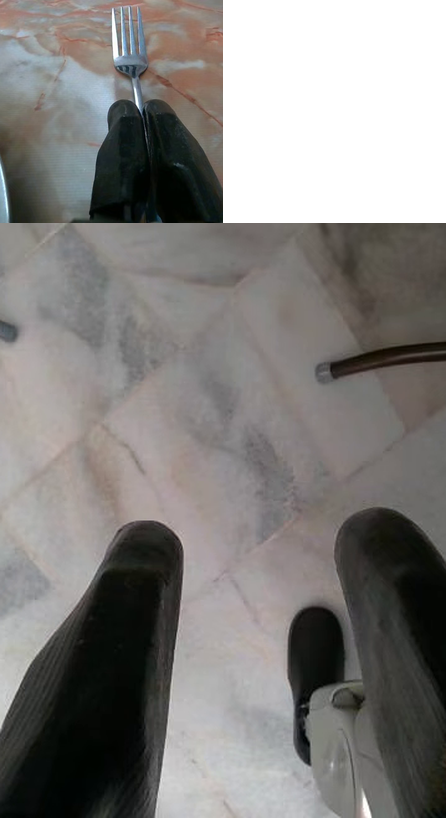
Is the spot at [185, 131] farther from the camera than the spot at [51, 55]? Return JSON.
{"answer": false}
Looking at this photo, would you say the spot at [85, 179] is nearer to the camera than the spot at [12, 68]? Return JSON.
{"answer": true}
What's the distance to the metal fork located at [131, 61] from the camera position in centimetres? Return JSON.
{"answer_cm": 13.1}
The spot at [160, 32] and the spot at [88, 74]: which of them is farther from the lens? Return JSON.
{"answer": "spot at [160, 32]"}
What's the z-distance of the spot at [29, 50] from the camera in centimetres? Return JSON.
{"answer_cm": 13.9}
